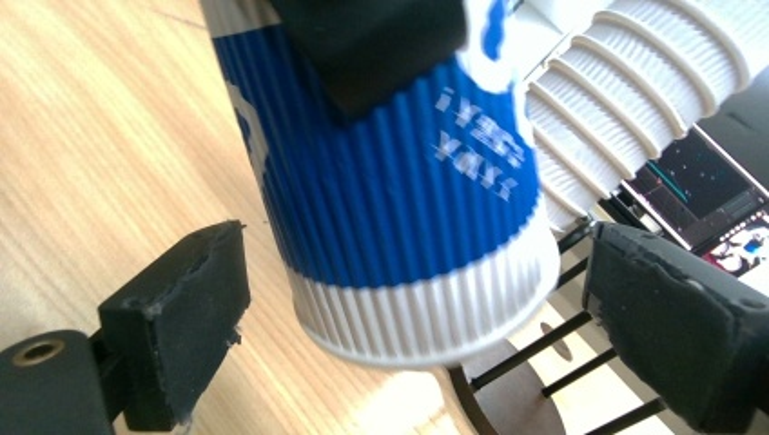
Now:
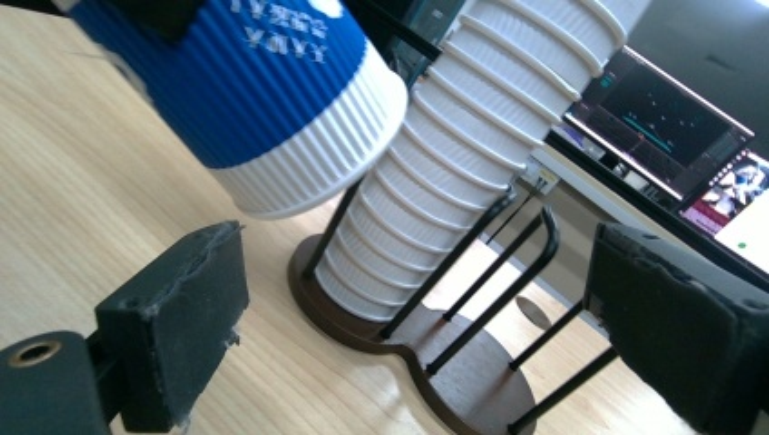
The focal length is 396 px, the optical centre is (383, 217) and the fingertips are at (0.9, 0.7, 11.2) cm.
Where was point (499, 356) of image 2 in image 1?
[534, 382]
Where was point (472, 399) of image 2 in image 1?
[510, 418]
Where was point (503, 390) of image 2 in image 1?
[537, 414]
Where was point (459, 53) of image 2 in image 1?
[575, 74]
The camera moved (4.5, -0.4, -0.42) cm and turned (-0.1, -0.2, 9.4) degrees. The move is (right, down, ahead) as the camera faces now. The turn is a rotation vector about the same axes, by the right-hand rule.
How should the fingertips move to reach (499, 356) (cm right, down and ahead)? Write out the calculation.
Same point in image 1: (534, 382)
Lens distortion: small
With the camera's turn undone = (534, 382) rotated by (0.1, 0.2, -9.4) degrees = (560, 354)
Disparity in x = 560 - 499 = 61 px
Pixels from centre = 560 - 383 = 177 px
Depth = (focal length * move right - pixels from centre * move ahead) / disparity = (396 * 4.5 - 177 * (-0.42)) / 61 = (1782 - (-74.34)) / 61 = 1856.34 / 61 = 30.4 cm
Right of the camera = (x - centre x) * depth / focal length = (499 - 383) * 30.4 / 396 = 8.9 cm
Down from the camera = (y - centre y) * depth / focal length = (356 - 217) * 30.4 / 396 = 10.7 cm
From the fingertips = (right, down, depth) - fingertips = (8.9, 10.7, 30.4) - (0.9, 0.7, 11.2) = (8.0, 10.0, 19.2) cm
Would closing now pinch that exact spot? no
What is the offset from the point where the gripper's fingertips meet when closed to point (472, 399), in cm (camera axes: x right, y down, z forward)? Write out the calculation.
Same point in image 1: (510, 418)
Lens distortion: small
With the camera's turn undone = (510, 418) rotated by (0.1, 0.2, -9.4) degrees = (543, 394)
Disparity in x = 543 - 472 = 71 px
Pixels from centre = 543 - 383 = 160 px
Depth = (focal length * move right - pixels from centre * move ahead) / disparity = (396 * 4.5 - 160 * (-0.42)) / 71 = (1782 - (-67.2)) / 71 = 1849.2 / 71 = 26.0 cm
Right of the camera: about 5.9 cm
Down from the camera: about 12.2 cm
From the fingertips = (right, down, depth) - fingertips = (5.9, 12.2, 26.0) - (0.9, 0.7, 11.2) = (5.0, 11.5, 14.8) cm
Would closing now pinch that exact spot? no
